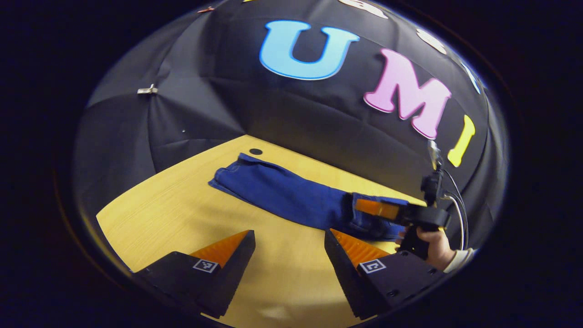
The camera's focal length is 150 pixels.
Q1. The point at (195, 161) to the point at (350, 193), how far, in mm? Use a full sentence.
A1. As the crow flies, the point at (195, 161) to the point at (350, 193) is 506 mm.

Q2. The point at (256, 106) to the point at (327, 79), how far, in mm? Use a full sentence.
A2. As the crow flies, the point at (256, 106) to the point at (327, 79) is 287 mm.

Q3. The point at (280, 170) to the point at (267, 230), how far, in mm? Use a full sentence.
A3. As the crow flies, the point at (280, 170) to the point at (267, 230) is 213 mm.

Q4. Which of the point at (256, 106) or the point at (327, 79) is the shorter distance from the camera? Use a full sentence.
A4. In the depth comparison of the point at (256, 106) and the point at (327, 79), the closer one is the point at (327, 79).

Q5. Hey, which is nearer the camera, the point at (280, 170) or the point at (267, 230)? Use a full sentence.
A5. Comparing the point at (280, 170) and the point at (267, 230), the smaller distance from the camera belongs to the point at (267, 230).

